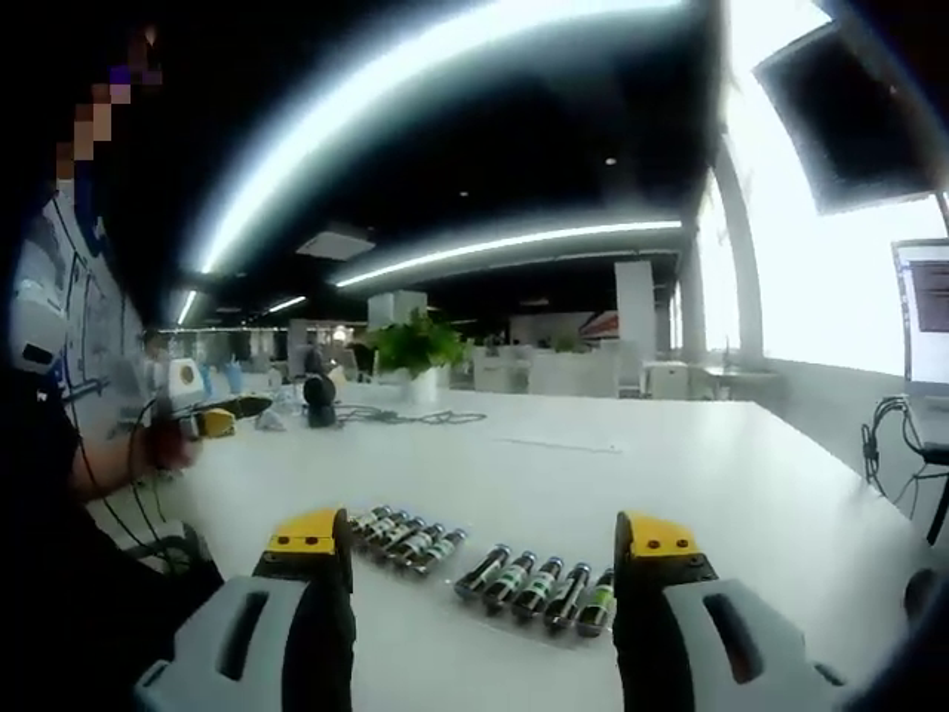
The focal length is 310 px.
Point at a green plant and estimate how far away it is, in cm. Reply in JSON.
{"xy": [420, 344], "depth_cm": 104.5}
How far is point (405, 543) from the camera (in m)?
0.252
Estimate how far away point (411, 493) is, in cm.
39.6
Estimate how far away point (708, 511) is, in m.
0.282
